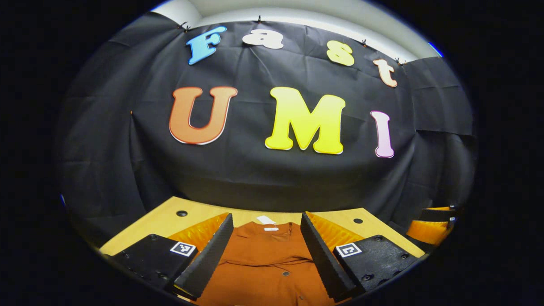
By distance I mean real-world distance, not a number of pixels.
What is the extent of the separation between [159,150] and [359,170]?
91.4cm

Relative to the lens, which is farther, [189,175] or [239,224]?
[189,175]

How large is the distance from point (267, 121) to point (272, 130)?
42mm

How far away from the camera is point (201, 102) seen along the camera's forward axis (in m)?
0.523

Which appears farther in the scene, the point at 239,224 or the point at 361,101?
the point at 361,101

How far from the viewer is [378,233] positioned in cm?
37.0

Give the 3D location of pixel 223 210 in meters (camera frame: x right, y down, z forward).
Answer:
(-0.211, 0.283, 0.547)

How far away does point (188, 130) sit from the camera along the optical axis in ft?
1.697

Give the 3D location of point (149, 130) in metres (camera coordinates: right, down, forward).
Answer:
(-0.570, -0.124, 0.477)

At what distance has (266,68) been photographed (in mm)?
516

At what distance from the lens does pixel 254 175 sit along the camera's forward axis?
1.782 feet

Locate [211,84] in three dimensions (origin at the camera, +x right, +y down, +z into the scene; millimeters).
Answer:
(-265, -344, 526)

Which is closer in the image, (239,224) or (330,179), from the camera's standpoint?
(239,224)

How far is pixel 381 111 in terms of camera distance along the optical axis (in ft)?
1.757

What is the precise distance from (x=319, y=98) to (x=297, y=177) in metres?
0.374

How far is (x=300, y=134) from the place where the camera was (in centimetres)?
52.7

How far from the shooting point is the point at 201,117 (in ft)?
1.717

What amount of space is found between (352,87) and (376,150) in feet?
1.172

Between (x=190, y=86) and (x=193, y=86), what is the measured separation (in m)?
0.013

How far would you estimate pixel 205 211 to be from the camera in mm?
515

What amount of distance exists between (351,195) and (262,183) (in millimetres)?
437
